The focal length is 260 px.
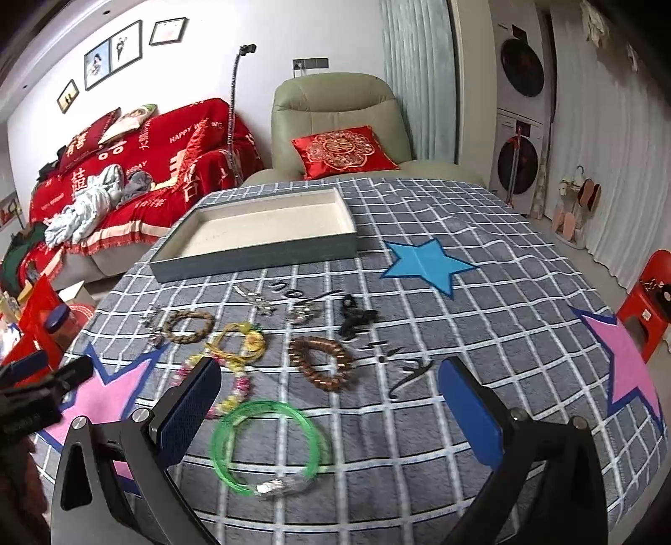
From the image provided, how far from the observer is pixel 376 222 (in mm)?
413

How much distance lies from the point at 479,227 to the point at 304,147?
1.005 meters

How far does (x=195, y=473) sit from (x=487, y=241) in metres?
0.448

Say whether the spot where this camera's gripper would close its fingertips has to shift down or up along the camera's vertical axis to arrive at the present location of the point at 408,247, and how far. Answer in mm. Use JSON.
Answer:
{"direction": "up", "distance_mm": 90}

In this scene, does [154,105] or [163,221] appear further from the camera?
[154,105]

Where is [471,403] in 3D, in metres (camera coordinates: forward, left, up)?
(0.074, -0.050, -0.041)

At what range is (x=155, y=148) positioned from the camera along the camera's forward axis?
50.81 inches

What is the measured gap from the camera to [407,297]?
26.5cm

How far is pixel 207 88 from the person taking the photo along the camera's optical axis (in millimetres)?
1323

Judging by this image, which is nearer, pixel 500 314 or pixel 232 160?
pixel 500 314

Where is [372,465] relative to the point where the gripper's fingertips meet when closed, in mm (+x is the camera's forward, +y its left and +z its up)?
(6, -27, -79)

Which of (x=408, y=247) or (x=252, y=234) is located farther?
(x=252, y=234)

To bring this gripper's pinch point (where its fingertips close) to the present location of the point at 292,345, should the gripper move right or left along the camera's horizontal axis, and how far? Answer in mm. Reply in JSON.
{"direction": "left", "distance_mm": 32}

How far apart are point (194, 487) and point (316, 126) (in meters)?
1.493

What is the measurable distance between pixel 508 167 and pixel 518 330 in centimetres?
180.1

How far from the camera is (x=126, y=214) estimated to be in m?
1.003

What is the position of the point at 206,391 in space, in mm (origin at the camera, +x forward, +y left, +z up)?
(88, 48, -42)

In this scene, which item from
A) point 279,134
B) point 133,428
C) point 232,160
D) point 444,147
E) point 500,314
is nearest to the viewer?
point 133,428

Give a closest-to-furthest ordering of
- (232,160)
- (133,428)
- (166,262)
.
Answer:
(133,428)
(166,262)
(232,160)

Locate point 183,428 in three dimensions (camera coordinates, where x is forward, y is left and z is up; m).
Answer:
(0.067, 0.049, -0.048)

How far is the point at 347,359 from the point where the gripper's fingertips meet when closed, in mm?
68

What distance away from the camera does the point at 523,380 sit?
0.549ft

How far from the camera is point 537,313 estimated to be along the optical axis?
0.733 ft

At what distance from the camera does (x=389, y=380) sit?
189mm

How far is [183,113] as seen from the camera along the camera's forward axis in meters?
1.239

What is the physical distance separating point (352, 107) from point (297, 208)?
1.159 m

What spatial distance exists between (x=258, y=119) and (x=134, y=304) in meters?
1.756
